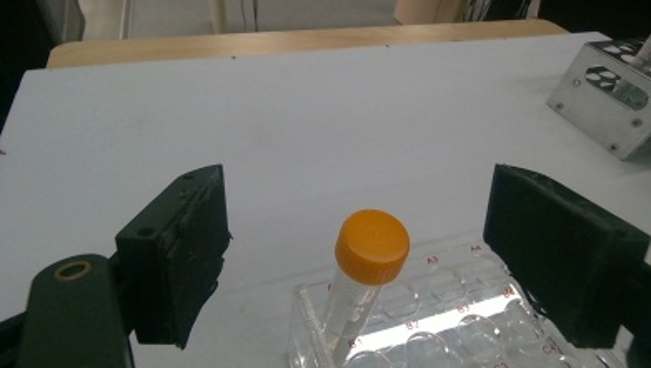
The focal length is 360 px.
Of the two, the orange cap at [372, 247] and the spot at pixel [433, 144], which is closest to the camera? The orange cap at [372, 247].
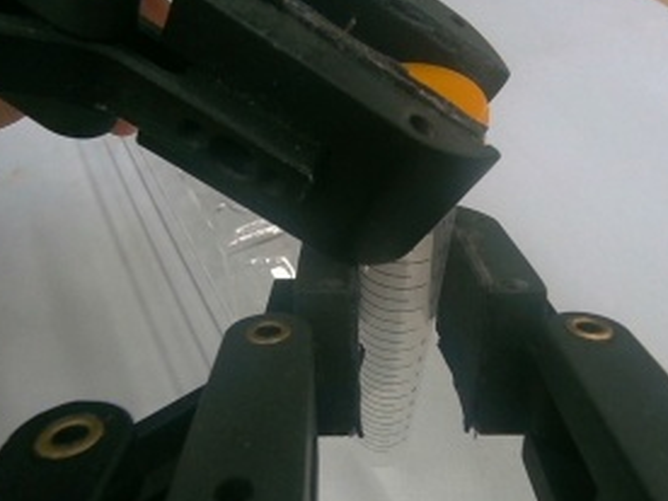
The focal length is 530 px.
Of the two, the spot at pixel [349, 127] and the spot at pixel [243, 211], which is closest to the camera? The spot at pixel [349, 127].
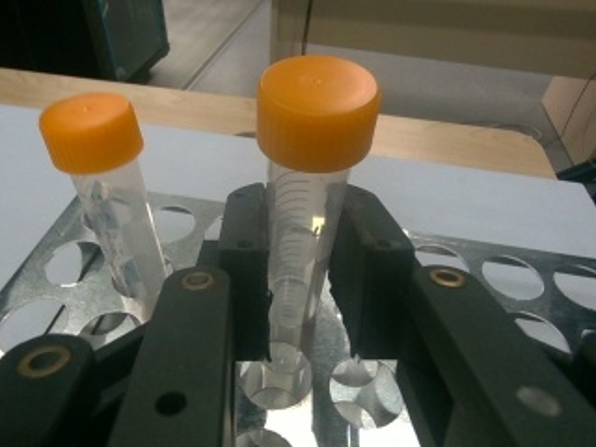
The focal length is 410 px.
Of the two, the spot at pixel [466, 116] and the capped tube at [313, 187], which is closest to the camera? The capped tube at [313, 187].
